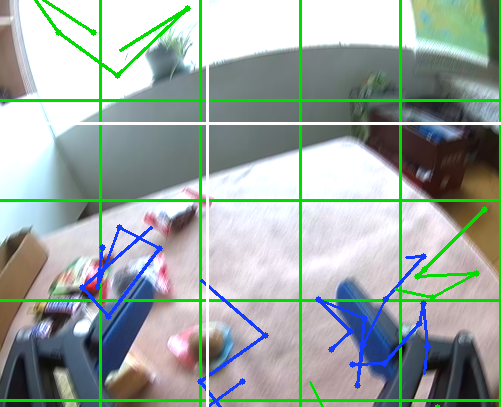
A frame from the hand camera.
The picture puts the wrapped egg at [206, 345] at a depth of 13.9 cm.
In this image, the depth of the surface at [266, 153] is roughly 83.1 cm.
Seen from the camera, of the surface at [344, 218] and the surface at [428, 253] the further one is the surface at [344, 218].
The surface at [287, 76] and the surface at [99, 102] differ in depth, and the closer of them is the surface at [287, 76].
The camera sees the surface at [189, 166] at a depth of 80.8 cm.
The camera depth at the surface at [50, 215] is 56.2 cm.
